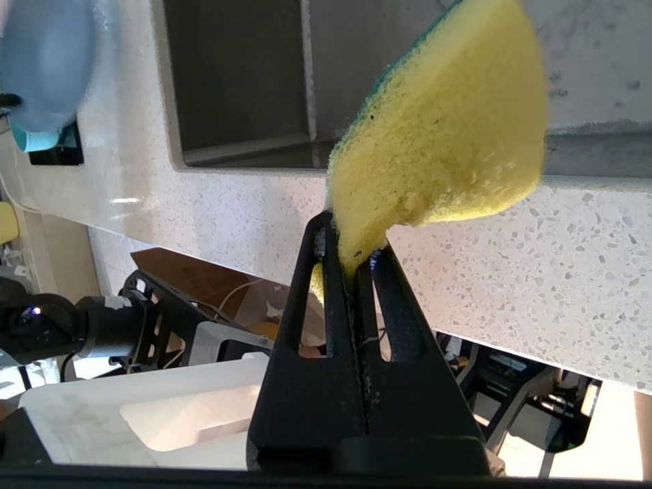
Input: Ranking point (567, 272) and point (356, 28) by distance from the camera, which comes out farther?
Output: point (356, 28)
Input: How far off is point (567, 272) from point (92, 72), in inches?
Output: 23.5 inches
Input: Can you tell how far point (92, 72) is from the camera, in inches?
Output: 22.1 inches
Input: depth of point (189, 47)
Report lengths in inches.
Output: 19.4 inches
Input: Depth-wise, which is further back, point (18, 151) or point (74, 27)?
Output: point (18, 151)
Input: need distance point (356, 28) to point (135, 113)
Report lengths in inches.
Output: 11.4 inches
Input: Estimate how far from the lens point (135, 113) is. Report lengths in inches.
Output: 20.6 inches
